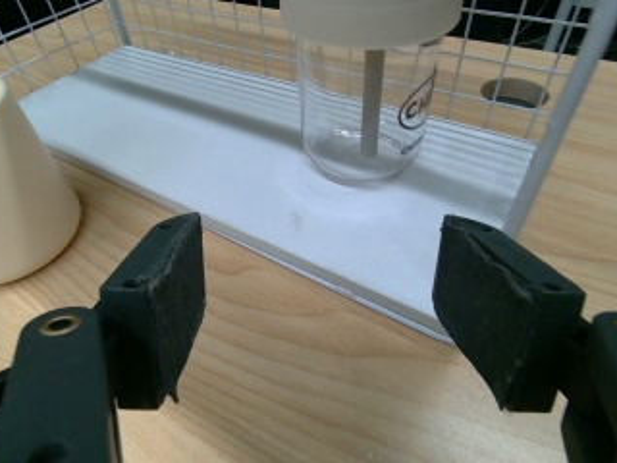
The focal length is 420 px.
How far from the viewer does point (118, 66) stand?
383 millimetres

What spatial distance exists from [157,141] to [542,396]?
27.7cm

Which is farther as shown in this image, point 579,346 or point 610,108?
point 610,108

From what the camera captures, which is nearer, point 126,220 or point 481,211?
point 481,211

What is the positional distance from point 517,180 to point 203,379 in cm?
20.1

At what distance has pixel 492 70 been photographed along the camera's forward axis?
0.366 metres

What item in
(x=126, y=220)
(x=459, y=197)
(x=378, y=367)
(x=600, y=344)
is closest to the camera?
(x=600, y=344)

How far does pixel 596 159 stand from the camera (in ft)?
0.913

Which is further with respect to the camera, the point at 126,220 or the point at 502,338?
the point at 126,220

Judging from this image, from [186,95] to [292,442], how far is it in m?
0.273

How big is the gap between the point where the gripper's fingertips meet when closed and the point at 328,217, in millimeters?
120

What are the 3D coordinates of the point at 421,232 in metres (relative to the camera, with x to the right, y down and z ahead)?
(0.058, 0.000, 0.220)

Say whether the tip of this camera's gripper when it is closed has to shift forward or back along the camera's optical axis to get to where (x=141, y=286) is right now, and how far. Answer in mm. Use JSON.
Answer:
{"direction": "back", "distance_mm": 44}

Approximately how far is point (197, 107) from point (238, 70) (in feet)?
0.203

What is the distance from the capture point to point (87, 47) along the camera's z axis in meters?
0.458

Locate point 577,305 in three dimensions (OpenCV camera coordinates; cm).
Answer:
(4.4, 1.2, 7.1)

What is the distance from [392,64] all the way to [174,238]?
142 mm

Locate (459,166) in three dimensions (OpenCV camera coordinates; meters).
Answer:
(0.090, -0.039, 0.255)

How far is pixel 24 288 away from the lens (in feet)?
0.745

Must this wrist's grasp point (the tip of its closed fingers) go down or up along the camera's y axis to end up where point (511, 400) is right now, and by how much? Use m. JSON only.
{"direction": "down", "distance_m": 0.025}

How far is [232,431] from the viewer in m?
0.171

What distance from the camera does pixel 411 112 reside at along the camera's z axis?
0.699 ft

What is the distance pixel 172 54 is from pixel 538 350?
44.6 cm

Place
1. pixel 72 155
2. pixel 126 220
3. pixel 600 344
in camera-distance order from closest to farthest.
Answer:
pixel 600 344, pixel 126 220, pixel 72 155

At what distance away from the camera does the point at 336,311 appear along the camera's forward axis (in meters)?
0.209

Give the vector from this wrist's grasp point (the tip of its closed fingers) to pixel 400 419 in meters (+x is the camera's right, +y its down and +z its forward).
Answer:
(0.034, 0.070, 0.059)

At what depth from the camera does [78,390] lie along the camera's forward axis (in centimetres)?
5.3
